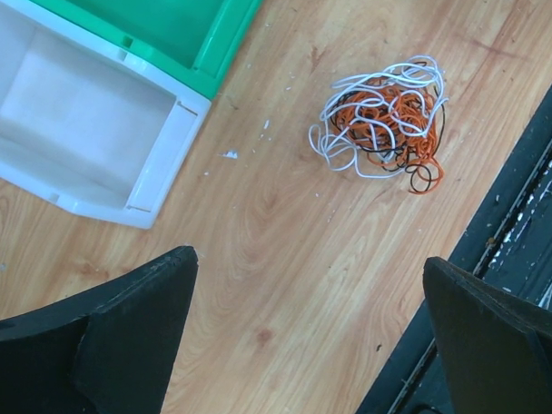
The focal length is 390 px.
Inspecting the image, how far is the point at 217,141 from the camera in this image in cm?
36.3

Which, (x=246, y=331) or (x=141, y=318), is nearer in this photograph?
(x=141, y=318)

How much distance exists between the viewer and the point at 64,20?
283mm

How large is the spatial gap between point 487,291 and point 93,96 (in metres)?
0.363

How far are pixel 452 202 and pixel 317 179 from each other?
130 mm

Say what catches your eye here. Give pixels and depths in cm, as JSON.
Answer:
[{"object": "white rectangular bin", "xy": [163, 161], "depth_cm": 32.6}, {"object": "green rectangular bin", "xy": [154, 20], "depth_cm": 35.5}]

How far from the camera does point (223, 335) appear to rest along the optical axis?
1.228 feet

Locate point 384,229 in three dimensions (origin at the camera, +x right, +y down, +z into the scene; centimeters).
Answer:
(10.2, 2.1, 36.2)

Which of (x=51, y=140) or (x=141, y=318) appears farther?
(x=51, y=140)

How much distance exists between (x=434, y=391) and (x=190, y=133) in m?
0.334

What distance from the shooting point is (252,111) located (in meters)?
0.360

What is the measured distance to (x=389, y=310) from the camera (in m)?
0.367

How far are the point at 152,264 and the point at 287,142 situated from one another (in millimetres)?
253

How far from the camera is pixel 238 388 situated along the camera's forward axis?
14.85 inches

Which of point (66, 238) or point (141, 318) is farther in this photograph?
point (66, 238)

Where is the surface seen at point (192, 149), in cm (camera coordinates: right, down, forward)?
(-7.4, -5.2, 36.4)

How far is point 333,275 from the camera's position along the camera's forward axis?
1.203 feet

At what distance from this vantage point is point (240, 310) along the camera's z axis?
0.372 metres
